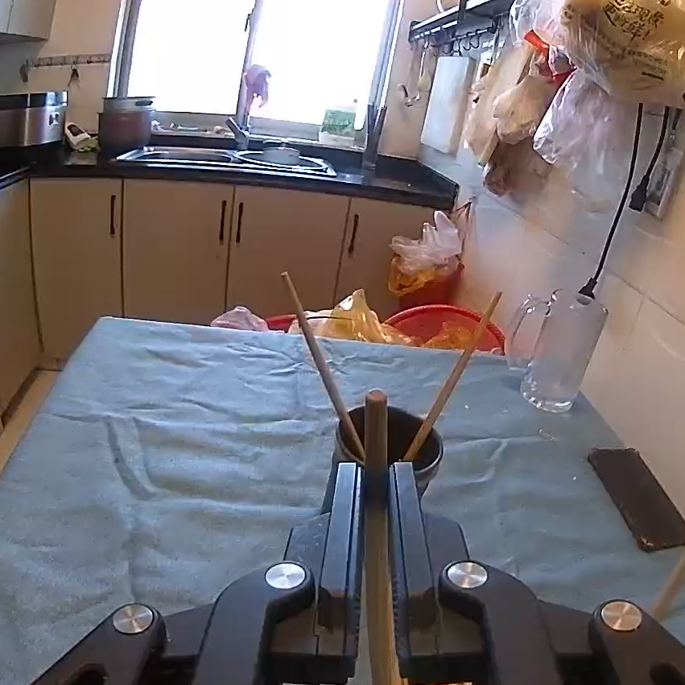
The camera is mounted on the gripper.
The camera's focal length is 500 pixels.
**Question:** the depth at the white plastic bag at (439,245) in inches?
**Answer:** Around 54.2 inches

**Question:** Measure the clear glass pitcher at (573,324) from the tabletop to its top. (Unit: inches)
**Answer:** Around 5.8 inches

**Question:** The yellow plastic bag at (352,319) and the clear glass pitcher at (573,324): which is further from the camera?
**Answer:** The yellow plastic bag

